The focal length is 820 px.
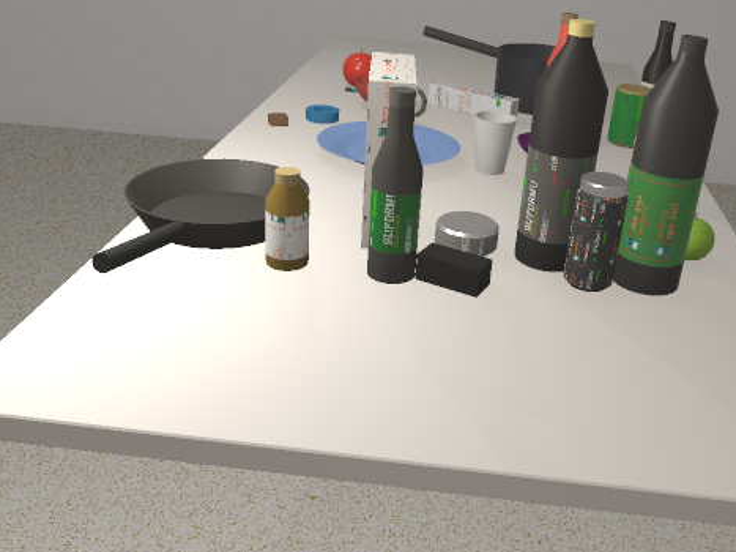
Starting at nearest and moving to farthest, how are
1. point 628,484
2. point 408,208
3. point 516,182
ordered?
point 628,484 < point 408,208 < point 516,182

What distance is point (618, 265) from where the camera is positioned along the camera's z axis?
101.5 cm

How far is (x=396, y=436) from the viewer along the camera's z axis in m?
0.737

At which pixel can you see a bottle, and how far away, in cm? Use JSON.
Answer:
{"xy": [560, 149], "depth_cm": 97.3}

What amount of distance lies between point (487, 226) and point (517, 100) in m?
0.660

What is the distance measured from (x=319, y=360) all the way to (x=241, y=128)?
0.785 metres

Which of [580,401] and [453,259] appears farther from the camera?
[453,259]

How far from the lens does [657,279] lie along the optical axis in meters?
0.988

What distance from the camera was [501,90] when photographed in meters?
1.752

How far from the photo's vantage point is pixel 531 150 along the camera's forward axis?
3.300 feet

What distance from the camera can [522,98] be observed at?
1.716m

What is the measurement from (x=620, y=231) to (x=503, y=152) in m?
0.418

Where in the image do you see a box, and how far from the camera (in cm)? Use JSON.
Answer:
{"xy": [470, 100], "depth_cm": 168.4}

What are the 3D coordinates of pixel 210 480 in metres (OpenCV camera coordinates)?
(-0.382, 0.500, 2.086)

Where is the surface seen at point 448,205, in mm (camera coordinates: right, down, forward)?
(123, -107, 1234)

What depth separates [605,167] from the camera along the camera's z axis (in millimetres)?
1434

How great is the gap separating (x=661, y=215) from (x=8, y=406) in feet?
2.346

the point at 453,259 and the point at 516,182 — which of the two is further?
the point at 516,182

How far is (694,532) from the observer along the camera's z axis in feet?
6.403
